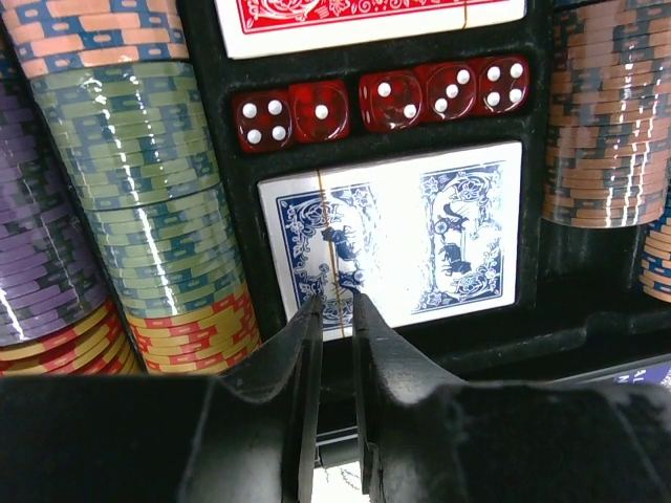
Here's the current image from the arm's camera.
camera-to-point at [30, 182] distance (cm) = 11
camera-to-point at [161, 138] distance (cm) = 10
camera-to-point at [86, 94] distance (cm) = 9
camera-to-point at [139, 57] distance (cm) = 10
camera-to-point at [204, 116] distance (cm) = 12
